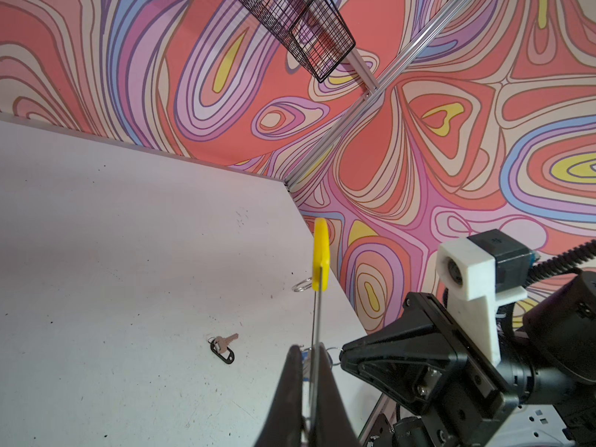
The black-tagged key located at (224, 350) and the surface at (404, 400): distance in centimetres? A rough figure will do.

About 32 centimeters.

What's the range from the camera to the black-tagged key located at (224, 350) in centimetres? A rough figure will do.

About 44 centimeters.

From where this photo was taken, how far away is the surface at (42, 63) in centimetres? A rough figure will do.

About 41 centimeters.

